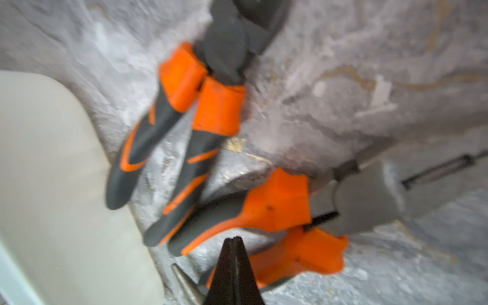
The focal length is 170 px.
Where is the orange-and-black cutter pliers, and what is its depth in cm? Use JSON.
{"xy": [200, 73], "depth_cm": 6.6}
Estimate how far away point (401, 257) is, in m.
0.074
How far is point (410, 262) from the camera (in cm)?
7.4
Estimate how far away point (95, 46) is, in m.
0.104
